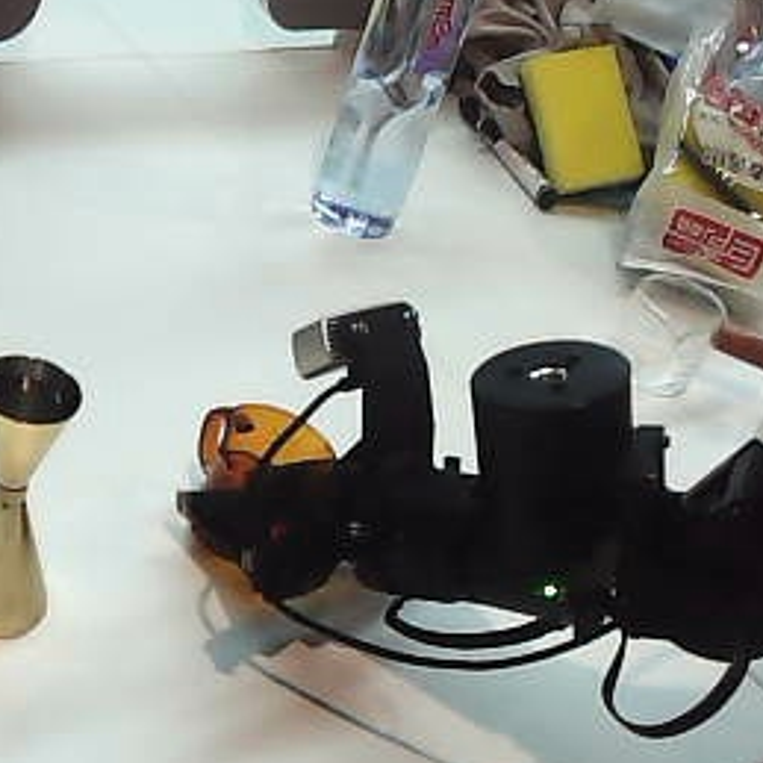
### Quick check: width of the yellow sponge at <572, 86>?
About 7.2 centimeters.

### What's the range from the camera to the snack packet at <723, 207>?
About 93.1 centimeters.

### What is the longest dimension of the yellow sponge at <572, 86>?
About 10.6 centimeters.

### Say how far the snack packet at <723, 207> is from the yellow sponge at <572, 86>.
About 16.4 centimeters.

